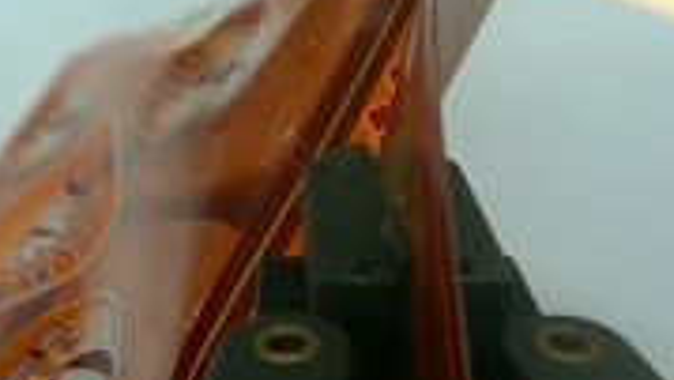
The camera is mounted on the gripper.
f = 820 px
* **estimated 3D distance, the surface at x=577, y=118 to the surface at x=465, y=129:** 4 cm
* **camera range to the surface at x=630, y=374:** 7 cm
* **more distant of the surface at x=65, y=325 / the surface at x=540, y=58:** The surface at x=540, y=58
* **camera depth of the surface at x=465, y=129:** 29 cm
